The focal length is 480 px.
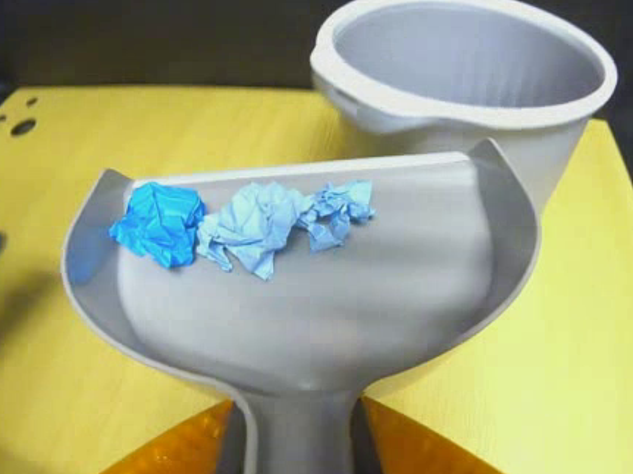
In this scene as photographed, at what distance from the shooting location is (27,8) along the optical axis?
52.8cm

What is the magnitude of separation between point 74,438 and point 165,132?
17.53 inches

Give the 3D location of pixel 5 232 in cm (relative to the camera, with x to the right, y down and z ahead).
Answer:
(-37.0, 0.1, 47.4)

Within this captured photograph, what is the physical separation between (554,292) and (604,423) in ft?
0.488

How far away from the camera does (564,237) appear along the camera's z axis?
0.443 meters

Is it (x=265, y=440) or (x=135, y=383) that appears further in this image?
(x=135, y=383)

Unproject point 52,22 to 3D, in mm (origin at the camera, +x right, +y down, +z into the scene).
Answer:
(-395, -359, 556)

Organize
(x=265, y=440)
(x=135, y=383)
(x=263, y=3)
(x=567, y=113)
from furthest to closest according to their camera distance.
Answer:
(x=263, y=3) > (x=135, y=383) > (x=567, y=113) > (x=265, y=440)

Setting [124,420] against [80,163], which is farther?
[80,163]

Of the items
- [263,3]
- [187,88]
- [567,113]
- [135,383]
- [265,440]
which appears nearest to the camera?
[265,440]

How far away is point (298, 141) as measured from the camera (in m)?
0.588

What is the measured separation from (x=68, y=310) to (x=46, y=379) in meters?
0.086

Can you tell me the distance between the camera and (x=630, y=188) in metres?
0.489

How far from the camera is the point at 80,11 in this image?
0.533 m

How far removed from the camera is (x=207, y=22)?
536 mm

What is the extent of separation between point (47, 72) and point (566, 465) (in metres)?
0.904

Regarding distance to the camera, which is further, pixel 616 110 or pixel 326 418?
pixel 616 110

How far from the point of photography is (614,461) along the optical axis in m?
0.285

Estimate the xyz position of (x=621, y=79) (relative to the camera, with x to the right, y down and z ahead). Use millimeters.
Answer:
(384, -210, 465)

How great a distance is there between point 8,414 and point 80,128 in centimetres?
45.5

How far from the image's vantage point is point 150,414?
34.8 centimetres

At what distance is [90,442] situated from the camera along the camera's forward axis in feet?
1.075

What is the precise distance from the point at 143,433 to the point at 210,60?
0.532m
